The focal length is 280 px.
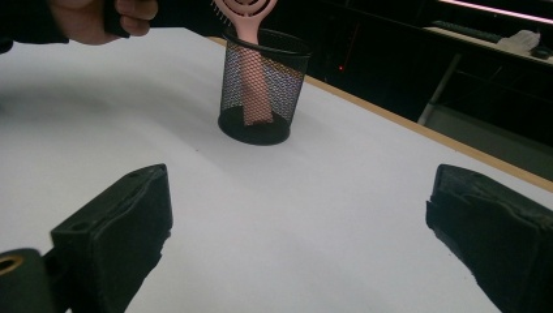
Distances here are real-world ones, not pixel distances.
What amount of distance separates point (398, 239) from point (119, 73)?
0.384m

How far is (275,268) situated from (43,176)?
0.179 meters

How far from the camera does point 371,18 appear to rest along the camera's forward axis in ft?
3.490

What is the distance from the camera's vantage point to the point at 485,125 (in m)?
1.437

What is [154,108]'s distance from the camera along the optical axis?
316 millimetres

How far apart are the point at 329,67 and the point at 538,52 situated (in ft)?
3.507

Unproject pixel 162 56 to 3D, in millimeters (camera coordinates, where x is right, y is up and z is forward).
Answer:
(-186, 163, 463)

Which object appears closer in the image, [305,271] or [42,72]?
[305,271]

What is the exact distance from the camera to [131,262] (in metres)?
0.068

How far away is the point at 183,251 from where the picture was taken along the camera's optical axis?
176mm

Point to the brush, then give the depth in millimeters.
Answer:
(241, 13), 276 millimeters

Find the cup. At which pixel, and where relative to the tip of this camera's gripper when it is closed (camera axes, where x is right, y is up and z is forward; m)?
(261, 84), offset (-0.022, 0.073, 0.151)

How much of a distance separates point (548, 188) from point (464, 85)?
128.4cm

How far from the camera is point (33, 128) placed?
24.7 cm

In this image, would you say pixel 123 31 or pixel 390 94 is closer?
pixel 123 31

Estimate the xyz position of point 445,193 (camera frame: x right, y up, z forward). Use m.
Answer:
(0.048, -0.011, 0.081)

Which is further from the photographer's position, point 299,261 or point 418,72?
point 418,72

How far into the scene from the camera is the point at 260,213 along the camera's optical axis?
0.215 m

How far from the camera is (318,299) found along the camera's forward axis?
166mm
